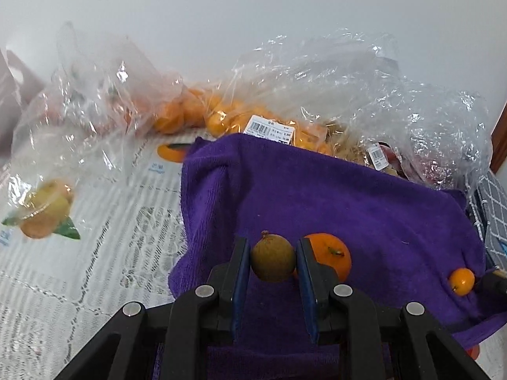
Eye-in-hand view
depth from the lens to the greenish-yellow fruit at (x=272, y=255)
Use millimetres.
107 millimetres
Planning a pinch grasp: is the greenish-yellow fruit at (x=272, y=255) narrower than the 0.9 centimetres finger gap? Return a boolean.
false
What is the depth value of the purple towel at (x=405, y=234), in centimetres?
24 centimetres
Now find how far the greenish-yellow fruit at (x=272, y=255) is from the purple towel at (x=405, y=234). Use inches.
8 inches
